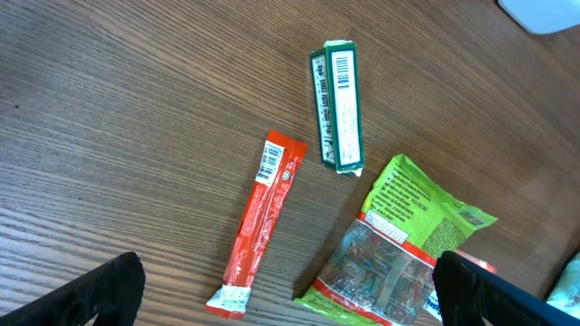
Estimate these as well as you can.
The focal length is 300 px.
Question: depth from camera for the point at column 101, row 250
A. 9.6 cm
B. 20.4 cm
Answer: B.

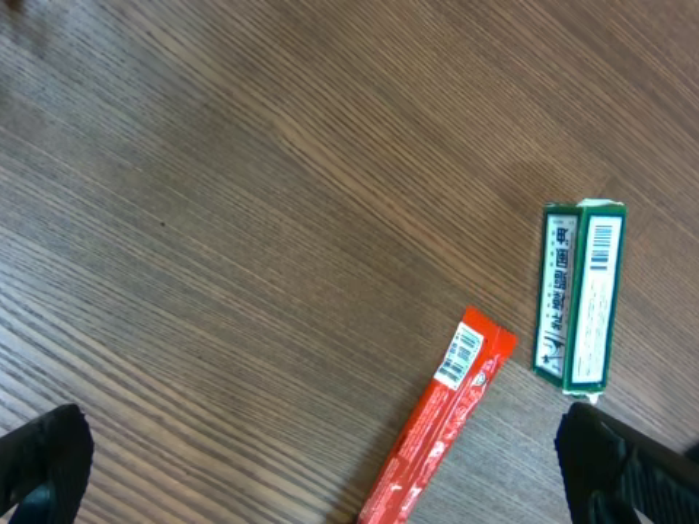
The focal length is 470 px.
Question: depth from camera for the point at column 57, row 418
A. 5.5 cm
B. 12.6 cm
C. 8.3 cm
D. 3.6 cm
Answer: C.

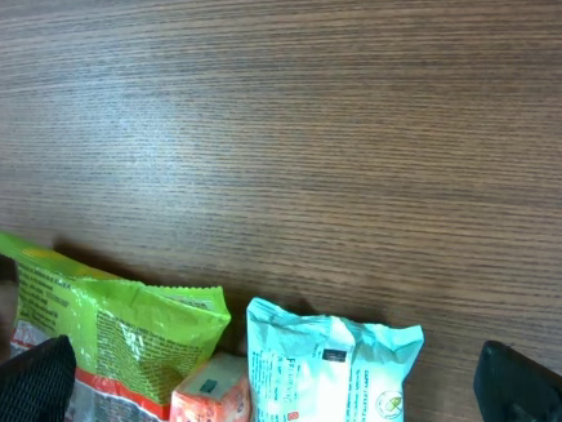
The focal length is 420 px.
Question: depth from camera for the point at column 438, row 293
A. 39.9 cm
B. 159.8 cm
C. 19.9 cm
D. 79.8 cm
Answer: C.

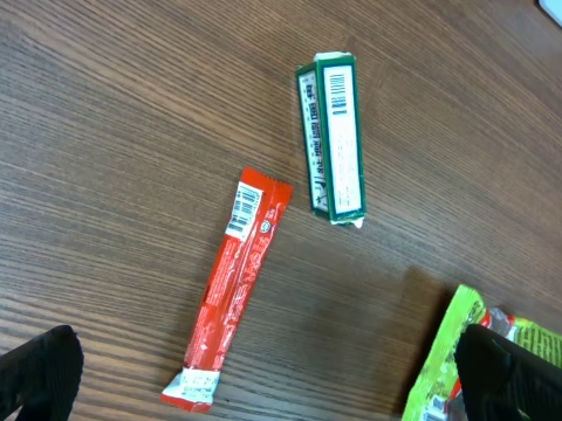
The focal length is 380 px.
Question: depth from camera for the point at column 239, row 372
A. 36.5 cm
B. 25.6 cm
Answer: B.

